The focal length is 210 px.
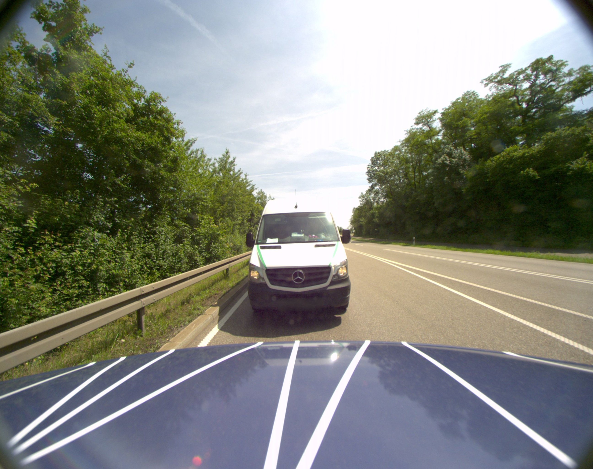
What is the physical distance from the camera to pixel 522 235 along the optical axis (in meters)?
18.8

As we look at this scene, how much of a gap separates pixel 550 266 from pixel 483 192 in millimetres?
15315

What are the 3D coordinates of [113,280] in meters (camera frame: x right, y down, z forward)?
(-4.57, 1.08, 5.16)

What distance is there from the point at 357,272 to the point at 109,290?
8249 millimetres

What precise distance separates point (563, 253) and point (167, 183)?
23.0 m

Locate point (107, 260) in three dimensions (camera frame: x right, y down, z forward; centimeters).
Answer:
(-441, 55, 482)

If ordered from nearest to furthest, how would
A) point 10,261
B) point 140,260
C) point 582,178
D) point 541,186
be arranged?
1. point 10,261
2. point 140,260
3. point 582,178
4. point 541,186

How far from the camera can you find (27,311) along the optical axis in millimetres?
3230

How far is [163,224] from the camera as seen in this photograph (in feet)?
27.9

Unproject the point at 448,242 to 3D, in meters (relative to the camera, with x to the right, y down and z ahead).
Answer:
(19.78, 0.80, 27.38)

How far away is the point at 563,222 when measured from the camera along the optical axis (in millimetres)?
16080

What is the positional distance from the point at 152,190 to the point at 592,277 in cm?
1446

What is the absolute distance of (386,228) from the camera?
51859mm

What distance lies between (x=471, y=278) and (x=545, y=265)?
546 centimetres

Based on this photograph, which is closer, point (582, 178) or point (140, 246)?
point (140, 246)

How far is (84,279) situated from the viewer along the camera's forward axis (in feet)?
14.2

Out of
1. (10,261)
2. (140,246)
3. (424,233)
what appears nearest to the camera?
(10,261)

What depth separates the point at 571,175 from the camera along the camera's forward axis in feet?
48.6

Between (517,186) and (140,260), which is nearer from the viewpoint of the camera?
(140,260)

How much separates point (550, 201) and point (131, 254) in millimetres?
28433

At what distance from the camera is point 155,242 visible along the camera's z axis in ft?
23.4

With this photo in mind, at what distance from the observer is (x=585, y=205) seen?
49.7 ft

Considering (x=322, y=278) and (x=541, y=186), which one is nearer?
(x=322, y=278)
